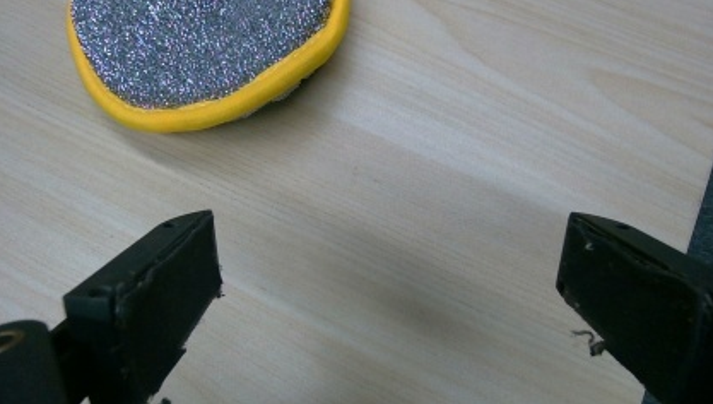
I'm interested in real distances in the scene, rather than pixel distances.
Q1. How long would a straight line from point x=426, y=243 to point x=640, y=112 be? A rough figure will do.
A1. Point x=640, y=112 lies at a distance from point x=426, y=243 of about 4 inches.

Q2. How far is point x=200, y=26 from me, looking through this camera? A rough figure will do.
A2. The distance from the camera to point x=200, y=26 comes out to 6 inches.

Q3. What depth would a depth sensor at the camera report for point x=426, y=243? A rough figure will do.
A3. The range from the camera to point x=426, y=243 is 6 inches.

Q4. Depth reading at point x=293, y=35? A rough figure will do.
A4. Point x=293, y=35 sits 6 inches from the camera.

